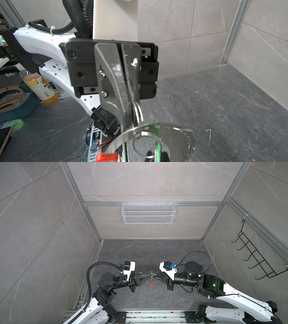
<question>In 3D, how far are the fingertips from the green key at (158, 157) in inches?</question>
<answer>Roughly 0.5 in.</answer>
